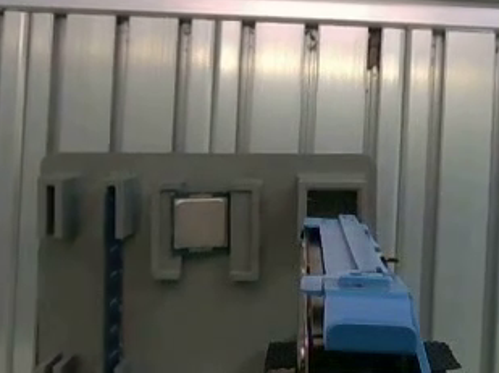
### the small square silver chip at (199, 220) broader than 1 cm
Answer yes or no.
Yes

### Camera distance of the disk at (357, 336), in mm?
Roughly 128 mm

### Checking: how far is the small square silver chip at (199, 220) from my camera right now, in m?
Roughly 0.384 m

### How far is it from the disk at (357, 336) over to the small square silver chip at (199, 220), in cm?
Roughly 26.8 cm

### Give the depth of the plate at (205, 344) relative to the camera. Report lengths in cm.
Roughly 39.1 cm

